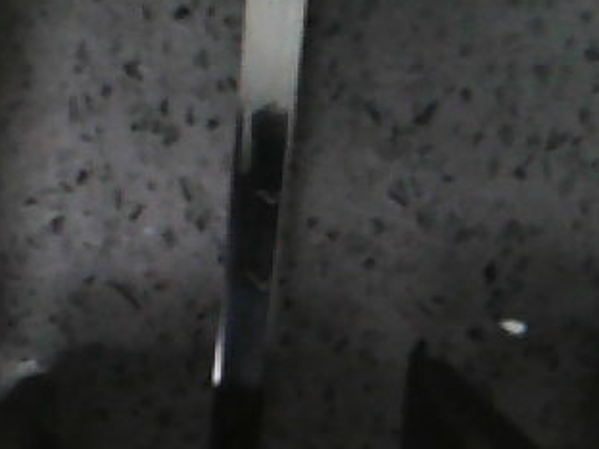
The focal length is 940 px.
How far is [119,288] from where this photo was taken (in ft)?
0.41

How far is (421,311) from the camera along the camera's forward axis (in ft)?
0.43

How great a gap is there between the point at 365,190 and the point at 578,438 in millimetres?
44

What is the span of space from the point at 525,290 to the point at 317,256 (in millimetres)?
29

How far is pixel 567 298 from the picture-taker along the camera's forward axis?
0.438 feet

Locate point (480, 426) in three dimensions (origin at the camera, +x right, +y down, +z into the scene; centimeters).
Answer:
(1.8, 2.0, 9.8)

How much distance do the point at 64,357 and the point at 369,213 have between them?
0.149 ft

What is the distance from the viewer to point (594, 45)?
13.2cm

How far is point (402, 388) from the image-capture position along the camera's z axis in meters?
0.13

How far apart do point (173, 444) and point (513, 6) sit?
0.07 meters

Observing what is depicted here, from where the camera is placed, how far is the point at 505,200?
13.2 centimetres

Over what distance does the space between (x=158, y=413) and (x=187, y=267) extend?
0.065ft

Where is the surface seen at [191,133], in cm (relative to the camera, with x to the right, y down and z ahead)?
(-1.5, -1.2, 12.6)

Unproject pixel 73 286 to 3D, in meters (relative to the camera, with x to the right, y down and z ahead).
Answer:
(-0.030, 0.008, 0.125)

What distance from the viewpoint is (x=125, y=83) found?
0.407 feet

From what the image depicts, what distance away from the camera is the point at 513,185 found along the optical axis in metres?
0.13

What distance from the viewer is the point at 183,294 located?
0.13m

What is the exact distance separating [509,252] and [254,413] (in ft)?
0.13
